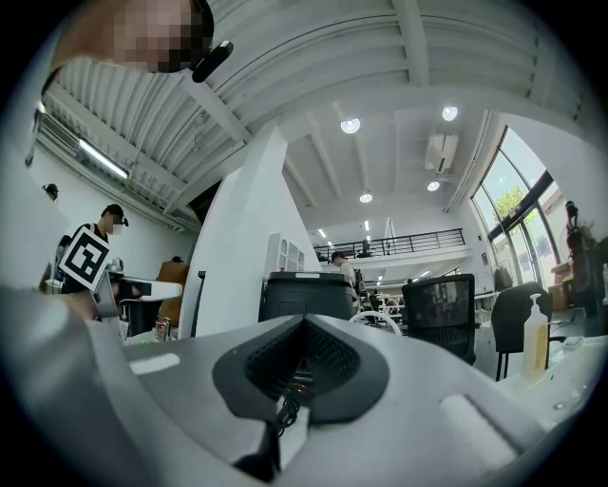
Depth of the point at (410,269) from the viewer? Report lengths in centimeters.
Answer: 573.6 cm
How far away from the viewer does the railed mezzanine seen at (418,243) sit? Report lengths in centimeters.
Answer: 543.0 cm
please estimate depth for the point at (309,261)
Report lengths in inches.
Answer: 140.8 in
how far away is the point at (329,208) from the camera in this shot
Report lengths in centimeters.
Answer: 716.0 cm
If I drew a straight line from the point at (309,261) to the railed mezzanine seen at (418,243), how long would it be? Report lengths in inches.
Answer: 209.8 in
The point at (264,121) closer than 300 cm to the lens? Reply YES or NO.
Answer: YES
